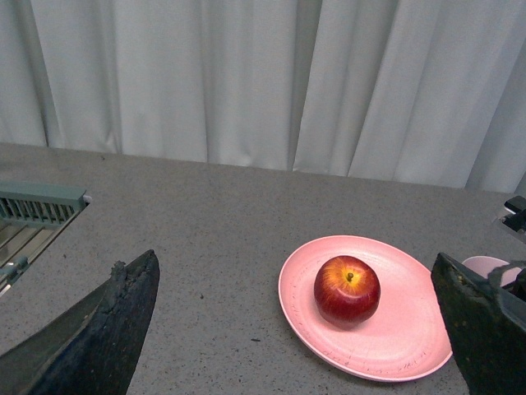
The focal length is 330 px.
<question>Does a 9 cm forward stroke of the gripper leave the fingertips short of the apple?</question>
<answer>yes</answer>
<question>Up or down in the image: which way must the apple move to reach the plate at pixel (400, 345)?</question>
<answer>down</answer>
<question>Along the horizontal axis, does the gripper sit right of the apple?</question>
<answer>no</answer>
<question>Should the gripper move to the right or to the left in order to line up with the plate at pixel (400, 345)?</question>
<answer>right</answer>
